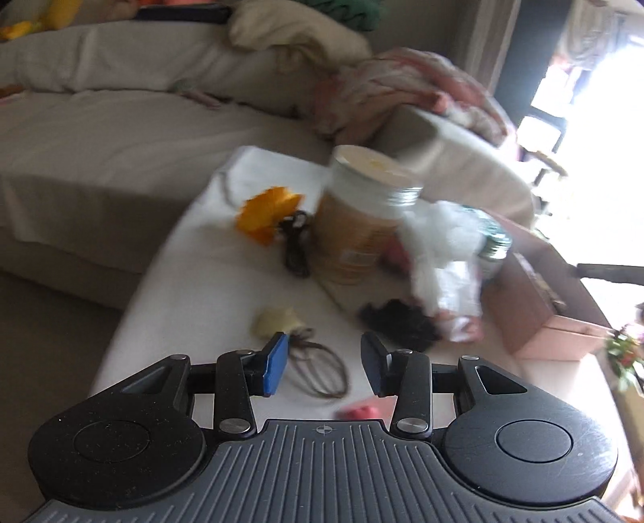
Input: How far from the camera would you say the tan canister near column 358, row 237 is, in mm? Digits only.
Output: 229
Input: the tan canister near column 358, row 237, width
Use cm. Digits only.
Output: 6.4
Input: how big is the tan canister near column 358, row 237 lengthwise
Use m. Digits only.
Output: 0.119
